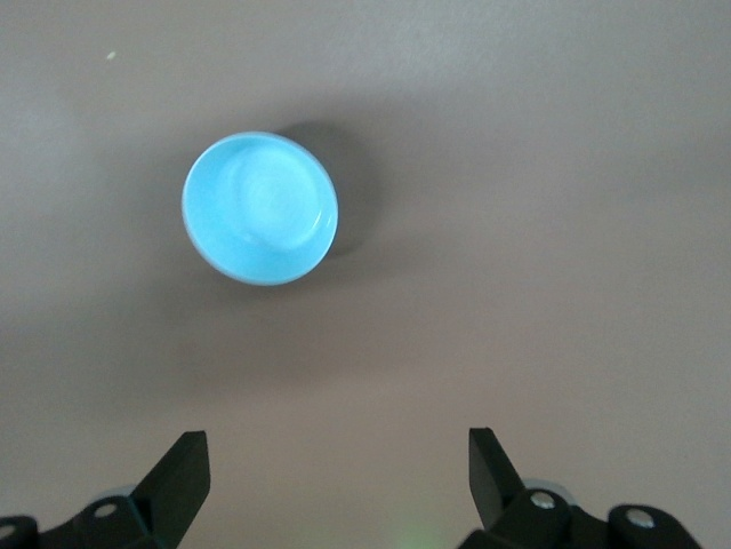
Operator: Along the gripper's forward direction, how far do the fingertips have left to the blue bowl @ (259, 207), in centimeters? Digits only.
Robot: 23.2
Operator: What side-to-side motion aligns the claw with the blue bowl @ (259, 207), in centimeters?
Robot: left by 8.1
